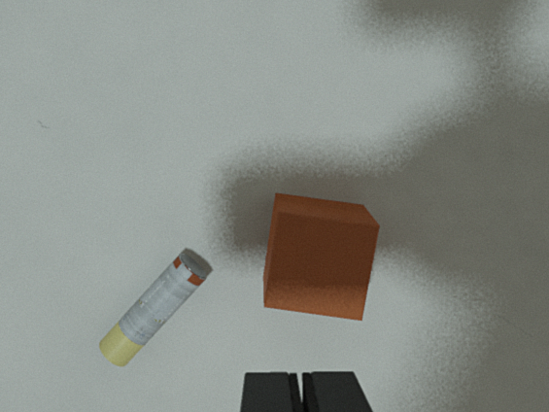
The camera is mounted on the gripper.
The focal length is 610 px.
Operator: What's the z-distance of the battery at pixel (152, 310) from the camera?
Robot: 0.232 m.
Operator: What is the distance between the camera and the cube at pixel (319, 257)?
Robot: 0.209 m.
Operator: Find the depth of point (165, 361).
Robot: 0.253 m.
Operator: Camera distance of point (283, 16)?
Robot: 0.224 m.
Operator: What's the camera depth reading for point (299, 112)?
Robot: 0.232 m.
